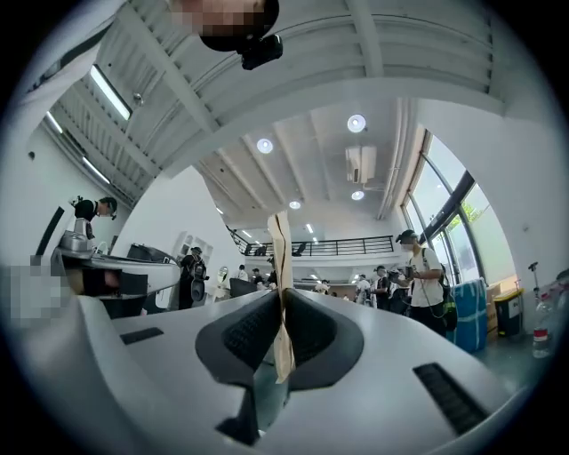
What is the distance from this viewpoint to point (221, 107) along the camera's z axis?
1192mm

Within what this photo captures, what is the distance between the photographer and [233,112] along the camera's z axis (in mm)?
1253

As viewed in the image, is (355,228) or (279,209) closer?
(355,228)

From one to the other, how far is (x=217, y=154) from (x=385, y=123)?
249.99 inches

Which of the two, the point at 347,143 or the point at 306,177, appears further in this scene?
the point at 306,177

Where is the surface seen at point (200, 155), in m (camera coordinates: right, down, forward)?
(-1.171, -0.945, 1.554)

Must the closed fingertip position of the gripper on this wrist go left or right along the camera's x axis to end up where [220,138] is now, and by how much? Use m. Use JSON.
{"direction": "left", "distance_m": 0.764}

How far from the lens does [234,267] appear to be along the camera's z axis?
15.662ft

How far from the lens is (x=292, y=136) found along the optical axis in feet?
14.222

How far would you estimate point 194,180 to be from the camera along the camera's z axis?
3.252 m

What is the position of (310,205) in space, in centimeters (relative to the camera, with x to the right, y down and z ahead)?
(133.1, -98.1, 692.8)

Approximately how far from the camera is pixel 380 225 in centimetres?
537.3

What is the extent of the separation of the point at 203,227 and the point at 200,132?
2.701 m

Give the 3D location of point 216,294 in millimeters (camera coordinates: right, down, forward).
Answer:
(-1939, 1981, 3285)

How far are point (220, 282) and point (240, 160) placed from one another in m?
4.975

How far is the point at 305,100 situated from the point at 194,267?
114.69 inches

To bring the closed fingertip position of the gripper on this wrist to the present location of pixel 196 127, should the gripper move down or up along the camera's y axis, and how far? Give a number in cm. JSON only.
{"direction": "up", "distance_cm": 138.4}

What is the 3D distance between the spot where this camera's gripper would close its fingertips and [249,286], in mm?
1698

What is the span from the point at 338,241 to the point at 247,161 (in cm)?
536.0

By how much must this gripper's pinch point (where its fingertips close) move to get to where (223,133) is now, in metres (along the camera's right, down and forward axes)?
(-0.701, -1.094, 1.181)

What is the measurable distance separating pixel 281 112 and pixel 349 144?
4118 mm

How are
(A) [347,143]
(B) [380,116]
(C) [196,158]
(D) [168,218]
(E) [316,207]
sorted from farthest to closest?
(E) [316,207] → (A) [347,143] → (B) [380,116] → (D) [168,218] → (C) [196,158]

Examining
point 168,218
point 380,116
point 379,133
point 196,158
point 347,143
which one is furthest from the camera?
point 347,143

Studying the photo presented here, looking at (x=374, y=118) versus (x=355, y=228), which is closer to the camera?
(x=374, y=118)

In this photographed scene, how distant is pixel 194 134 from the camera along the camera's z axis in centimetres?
148.2

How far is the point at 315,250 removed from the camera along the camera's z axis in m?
5.928

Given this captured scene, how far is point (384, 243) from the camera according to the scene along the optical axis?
16.332ft
